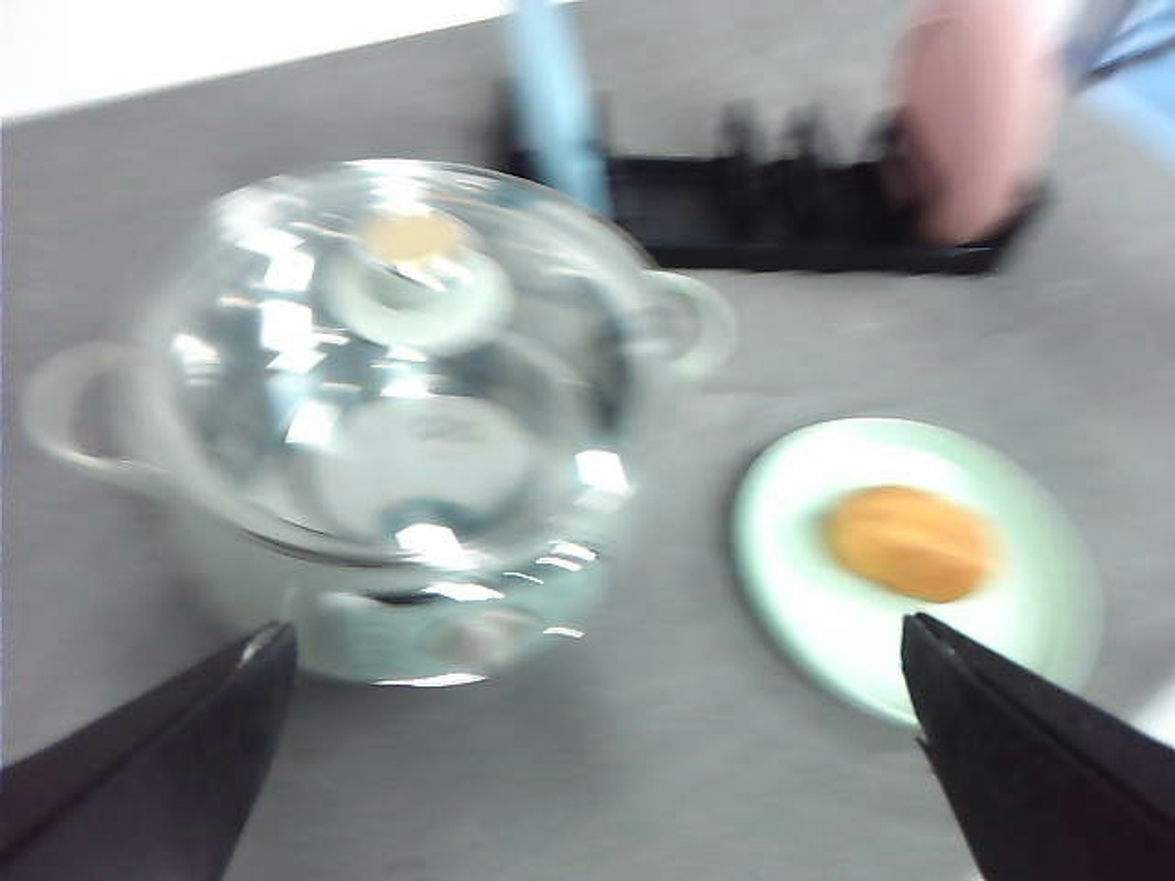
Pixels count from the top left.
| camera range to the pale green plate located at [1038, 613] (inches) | 20.0 |
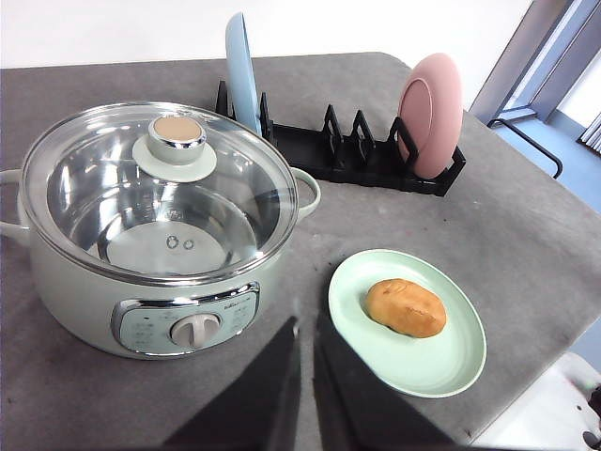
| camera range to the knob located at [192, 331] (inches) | 13.5 |
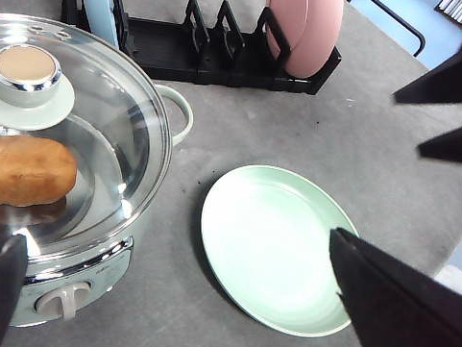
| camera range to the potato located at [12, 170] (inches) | 14.3 |
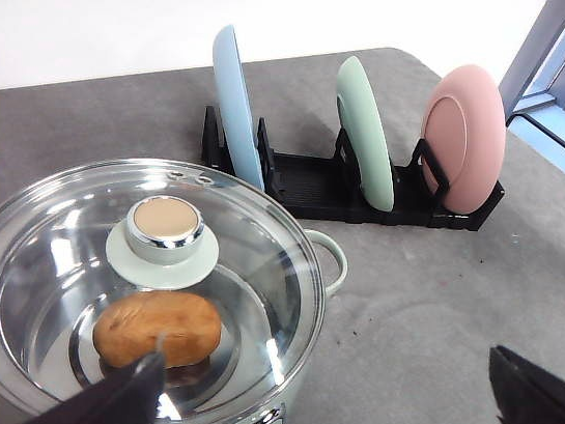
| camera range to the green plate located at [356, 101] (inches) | 21.0 |
